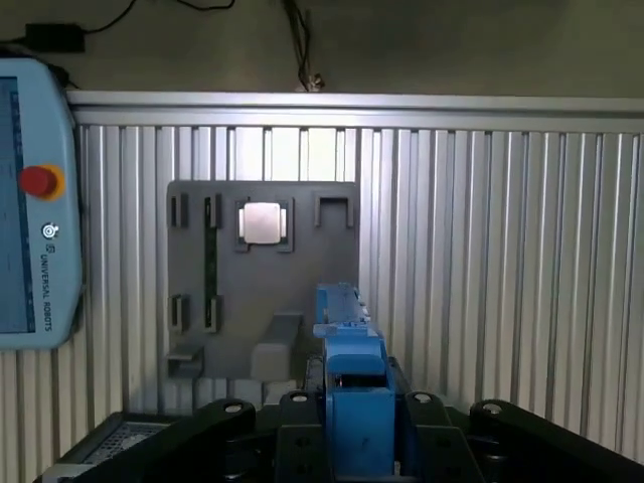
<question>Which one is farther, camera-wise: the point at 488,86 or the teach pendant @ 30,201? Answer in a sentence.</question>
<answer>Of the point at 488,86 and the teach pendant @ 30,201, the one sitting further away is the point at 488,86.</answer>
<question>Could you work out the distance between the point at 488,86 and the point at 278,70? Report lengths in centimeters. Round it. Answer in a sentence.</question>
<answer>The distance separating the point at 488,86 and the point at 278,70 is roughly 66 centimeters.</answer>
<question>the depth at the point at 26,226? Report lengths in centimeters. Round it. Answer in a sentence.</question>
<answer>The point at 26,226 is at a depth of 40 centimeters.</answer>
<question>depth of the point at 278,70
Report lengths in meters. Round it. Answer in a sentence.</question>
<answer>The distance between the lens and the point at 278,70 is 1.23 meters.</answer>
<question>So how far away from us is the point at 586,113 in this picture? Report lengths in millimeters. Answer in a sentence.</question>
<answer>In camera coordinates, the point at 586,113 has a depth of 426 millimeters.</answer>
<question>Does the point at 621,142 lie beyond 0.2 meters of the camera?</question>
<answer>Yes</answer>
